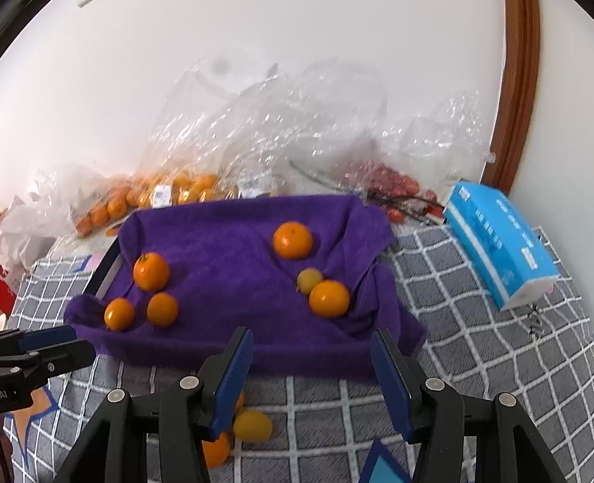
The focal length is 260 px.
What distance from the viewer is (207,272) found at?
10.97 inches

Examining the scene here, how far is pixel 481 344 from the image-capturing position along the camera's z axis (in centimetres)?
17.6

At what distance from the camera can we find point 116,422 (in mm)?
46

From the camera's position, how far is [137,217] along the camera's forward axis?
0.332 m

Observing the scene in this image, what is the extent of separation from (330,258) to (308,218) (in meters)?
0.065

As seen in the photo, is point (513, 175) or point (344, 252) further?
point (513, 175)

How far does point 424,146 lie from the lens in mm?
356

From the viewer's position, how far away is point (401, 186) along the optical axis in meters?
0.350

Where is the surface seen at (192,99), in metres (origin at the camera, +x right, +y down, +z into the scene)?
(-0.154, -0.210, 0.317)

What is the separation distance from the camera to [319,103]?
27.9 centimetres

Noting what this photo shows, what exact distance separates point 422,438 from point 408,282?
0.700 ft

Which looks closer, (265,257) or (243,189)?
(265,257)

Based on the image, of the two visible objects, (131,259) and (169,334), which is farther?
(131,259)

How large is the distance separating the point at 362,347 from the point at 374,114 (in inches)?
9.34

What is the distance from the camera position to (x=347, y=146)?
29.1cm

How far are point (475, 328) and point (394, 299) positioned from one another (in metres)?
0.092

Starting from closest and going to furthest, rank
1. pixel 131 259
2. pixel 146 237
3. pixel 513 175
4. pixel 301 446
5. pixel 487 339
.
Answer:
pixel 301 446 → pixel 487 339 → pixel 131 259 → pixel 146 237 → pixel 513 175

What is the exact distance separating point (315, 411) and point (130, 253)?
0.291 metres

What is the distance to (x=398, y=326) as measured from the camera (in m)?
0.178

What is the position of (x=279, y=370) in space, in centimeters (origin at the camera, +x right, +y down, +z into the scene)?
(-1.4, 9.7, 18.0)

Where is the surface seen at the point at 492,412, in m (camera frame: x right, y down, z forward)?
(0.060, 0.051, 0.049)

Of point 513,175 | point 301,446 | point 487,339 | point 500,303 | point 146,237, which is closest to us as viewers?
point 301,446

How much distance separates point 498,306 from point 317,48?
43.9 centimetres
